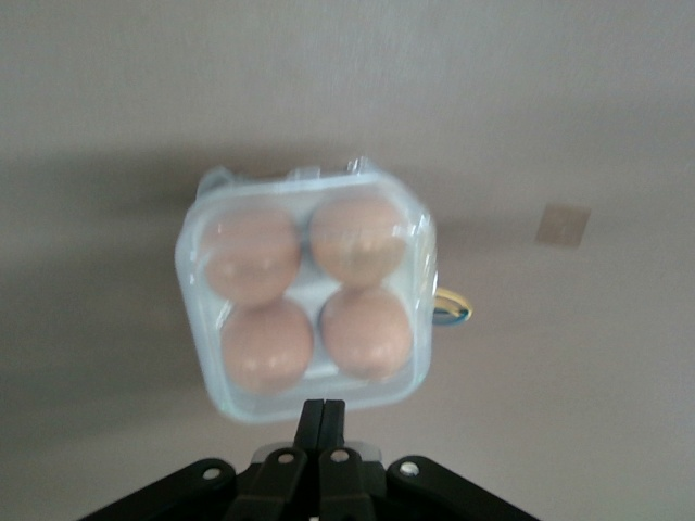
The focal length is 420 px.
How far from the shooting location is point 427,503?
0.321ft

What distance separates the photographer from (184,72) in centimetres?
18.6

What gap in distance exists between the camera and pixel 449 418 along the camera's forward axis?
27.9 centimetres

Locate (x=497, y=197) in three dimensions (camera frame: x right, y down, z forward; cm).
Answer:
(8.0, -3.7, 23.0)

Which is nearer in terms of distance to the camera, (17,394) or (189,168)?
(189,168)

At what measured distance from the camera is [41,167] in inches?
7.46

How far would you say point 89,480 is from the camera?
251mm

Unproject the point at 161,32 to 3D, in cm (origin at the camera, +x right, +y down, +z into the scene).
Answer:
(-8.2, -10.0, 17.9)

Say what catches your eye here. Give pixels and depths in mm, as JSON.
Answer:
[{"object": "box", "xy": [192, 284], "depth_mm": 183}, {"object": "egg", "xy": [365, 328], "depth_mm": 185}]

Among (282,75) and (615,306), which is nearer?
(282,75)

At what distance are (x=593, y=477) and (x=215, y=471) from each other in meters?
0.327

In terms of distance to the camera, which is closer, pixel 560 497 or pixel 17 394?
pixel 17 394

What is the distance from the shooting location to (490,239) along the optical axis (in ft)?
0.780

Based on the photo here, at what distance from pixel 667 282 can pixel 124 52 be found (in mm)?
331

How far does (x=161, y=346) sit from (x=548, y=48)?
0.254 m

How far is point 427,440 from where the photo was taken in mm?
283

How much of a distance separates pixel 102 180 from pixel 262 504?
0.170 meters

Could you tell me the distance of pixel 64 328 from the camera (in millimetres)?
217
